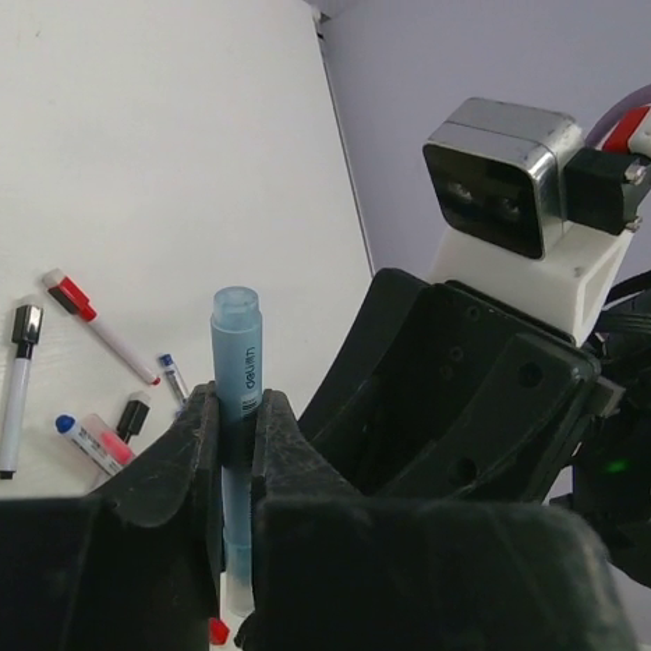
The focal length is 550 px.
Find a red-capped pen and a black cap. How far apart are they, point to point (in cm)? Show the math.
Red-capped pen: pixel (101, 324), depth ≈ 37.8 cm
Black cap: pixel (134, 414), depth ≈ 38.0 cm
Gap in the image plane ≈ 6.7 cm
Depth gap = 38.0 − 37.8 = 0.2 cm
Total distance = √(gap in the image plane² + depth gap²) = √(6.7² + 0.2²) = 6.7 cm
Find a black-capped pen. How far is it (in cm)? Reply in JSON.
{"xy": [17, 393], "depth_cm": 32.3}
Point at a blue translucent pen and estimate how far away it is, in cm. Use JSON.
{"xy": [236, 345], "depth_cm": 11.8}
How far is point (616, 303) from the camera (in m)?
0.213
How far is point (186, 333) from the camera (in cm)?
44.9
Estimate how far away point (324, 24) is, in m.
0.799
